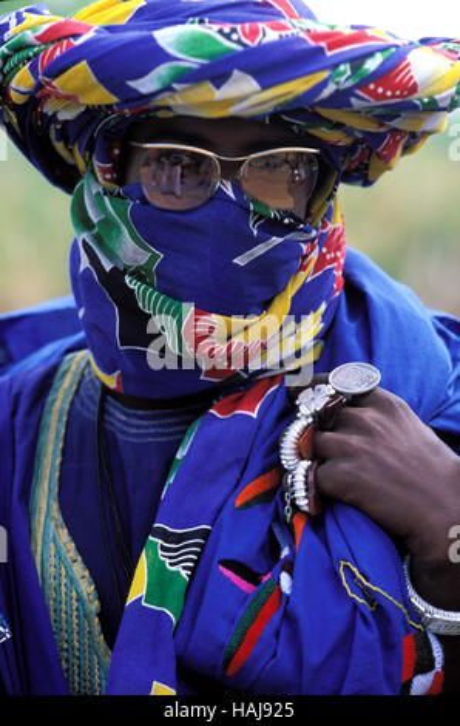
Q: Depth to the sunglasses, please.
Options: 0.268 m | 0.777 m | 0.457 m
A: 0.777 m
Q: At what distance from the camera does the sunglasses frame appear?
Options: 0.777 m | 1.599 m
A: 0.777 m
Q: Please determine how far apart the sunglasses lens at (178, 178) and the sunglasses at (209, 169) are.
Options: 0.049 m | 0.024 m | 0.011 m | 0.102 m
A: 0.024 m
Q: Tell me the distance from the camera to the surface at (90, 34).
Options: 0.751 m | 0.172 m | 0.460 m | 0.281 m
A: 0.751 m
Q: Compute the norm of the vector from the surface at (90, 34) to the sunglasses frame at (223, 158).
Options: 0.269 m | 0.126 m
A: 0.126 m
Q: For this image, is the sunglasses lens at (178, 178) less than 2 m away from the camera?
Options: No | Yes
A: Yes
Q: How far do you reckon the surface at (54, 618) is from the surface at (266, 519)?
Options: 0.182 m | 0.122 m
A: 0.182 m
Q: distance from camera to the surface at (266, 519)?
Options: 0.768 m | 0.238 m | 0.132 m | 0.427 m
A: 0.768 m
